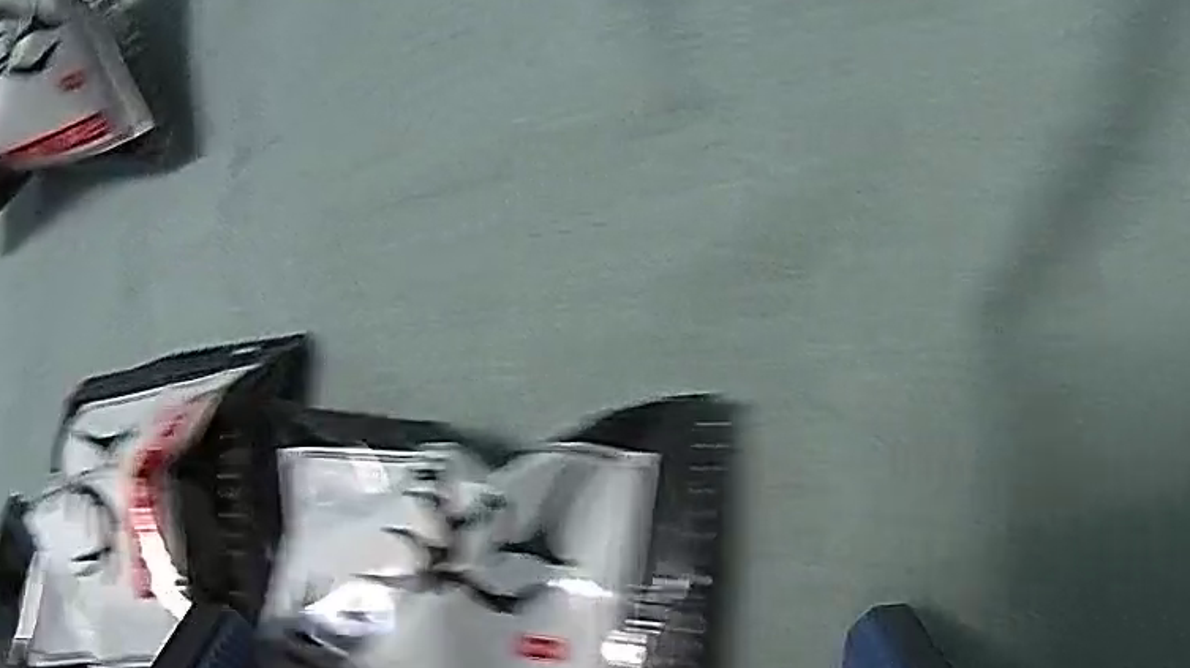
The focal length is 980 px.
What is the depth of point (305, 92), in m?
0.164
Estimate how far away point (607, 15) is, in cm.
14.5
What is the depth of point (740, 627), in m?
0.129
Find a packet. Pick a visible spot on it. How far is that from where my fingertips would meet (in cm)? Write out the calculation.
Where the fingertips would meet: pixel (558, 637), depth ~ 12.9 cm
Packet: pixel (520, 604), depth ~ 12.5 cm
Forward = object depth - fingertip depth = 12.5 - 12.9 = -0.4 cm
Right of the fingertips ~ -0.5 cm
Down from the fingertips ~ -0.6 cm
Distance = sqrt(forward**2 + right**2 + down**2) = sqrt((-0.4)**2 + (-0.5)**2 + (-0.6)**2) = 0.9 cm
